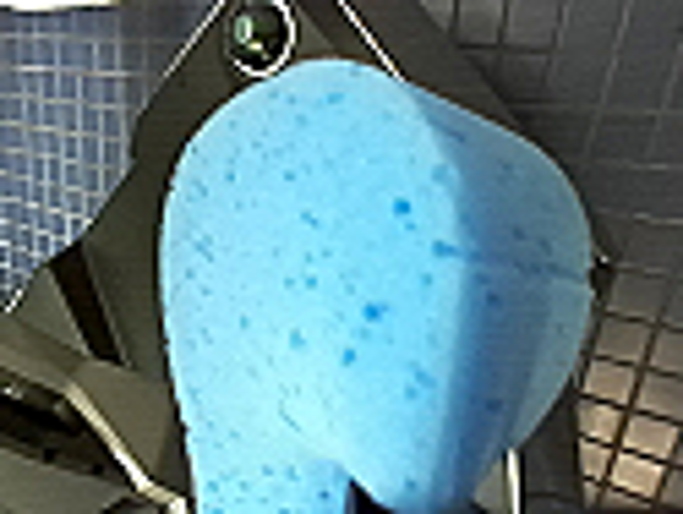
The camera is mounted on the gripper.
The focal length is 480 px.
From the viewpoint of this photo, pixel (x=79, y=445) is 12 inches away.
The range from the camera to pixel (x=325, y=24) is 12 inches.
In camera coordinates, pixel (x=139, y=205) has a depth of 19 inches.
Pixel (x=325, y=24) lies at a distance from pixel (x=139, y=205) of about 11 inches.
